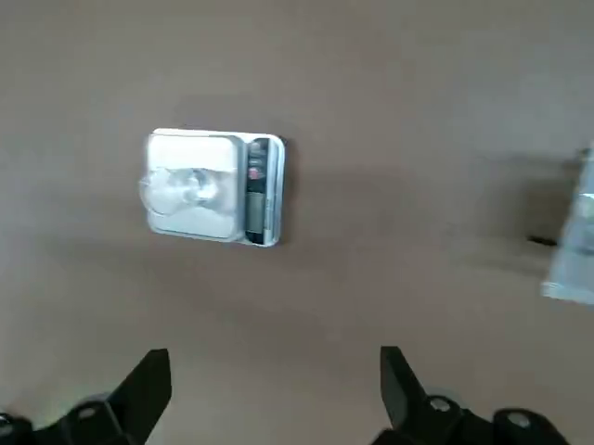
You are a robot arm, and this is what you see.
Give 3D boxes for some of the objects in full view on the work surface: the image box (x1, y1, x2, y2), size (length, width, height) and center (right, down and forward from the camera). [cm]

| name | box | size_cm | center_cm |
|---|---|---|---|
| white digital scale | [140, 129, 285, 247] | [20.9, 14.4, 3.8] | [-11.6, -5.1, 49.5] |

